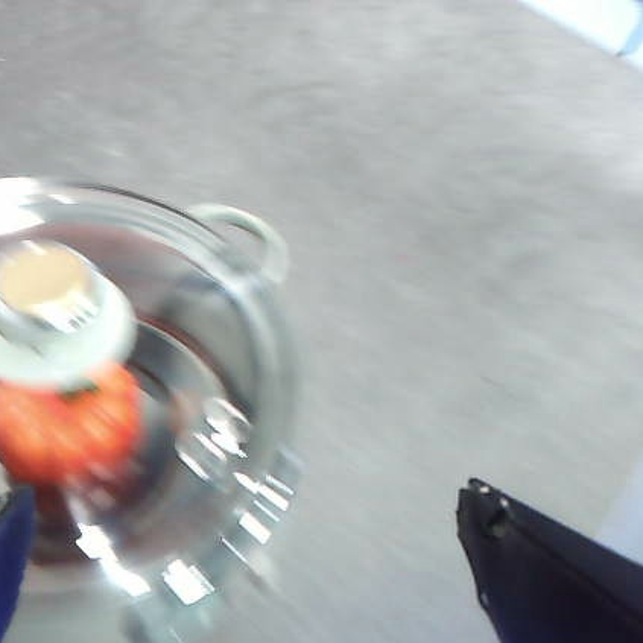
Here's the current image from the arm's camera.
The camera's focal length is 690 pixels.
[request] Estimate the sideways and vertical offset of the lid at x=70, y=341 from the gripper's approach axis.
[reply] 7.5 centimeters left, then 2.1 centimeters down.
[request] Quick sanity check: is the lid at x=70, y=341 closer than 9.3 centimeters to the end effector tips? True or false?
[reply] False.
